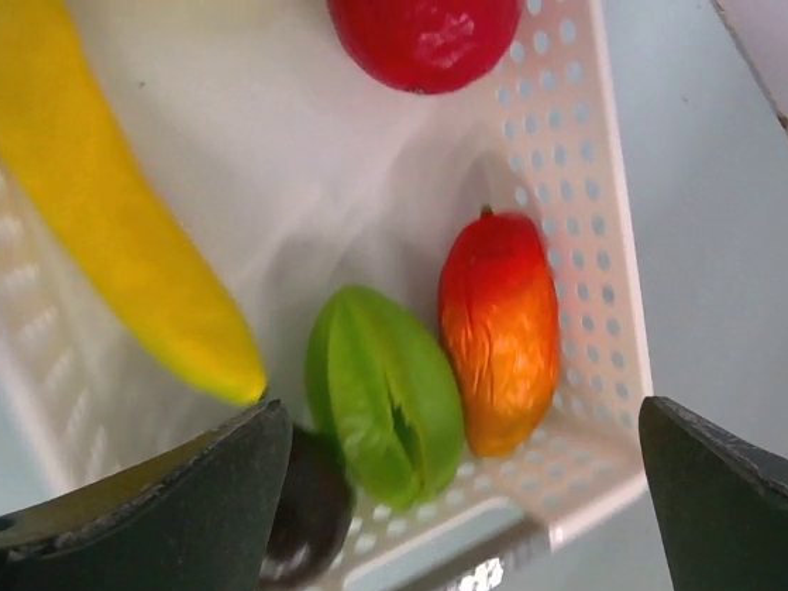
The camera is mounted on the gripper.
Prompt: Looking down the gripper's axis, how far ahead of the tips is the yellow banana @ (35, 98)?
1) 5.4 cm
2) 9.0 cm
3) 3.2 cm
Response: 2

Prompt: What about the red wrinkled toy fruit @ (501, 320), within 20 cm of the jaw tips?
1) No
2) Yes
Response: 2

Prompt: Please say distance from gripper finger tip until the white slotted basket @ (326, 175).
1) 7.1 cm
2) 15.3 cm
Response: 2

Prompt: You're trying to reach the yellow banana. Move left or right?
1) right
2) left
Response: 2

